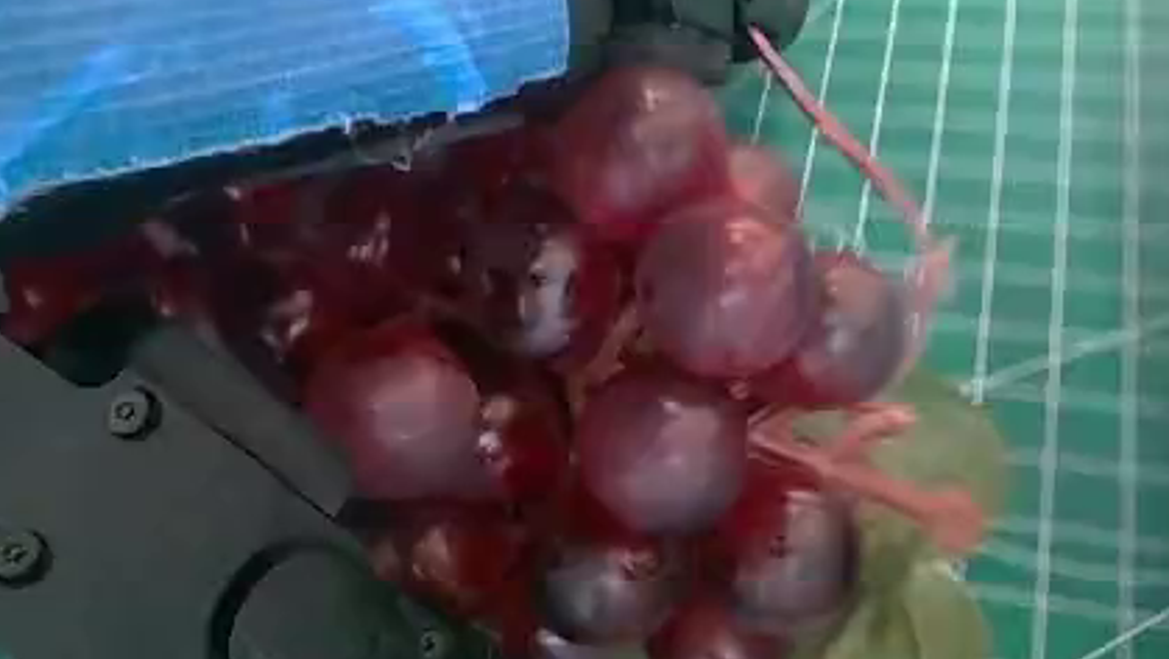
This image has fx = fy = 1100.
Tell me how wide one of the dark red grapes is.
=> 16 millimetres.
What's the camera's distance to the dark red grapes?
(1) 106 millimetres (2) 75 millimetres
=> 1
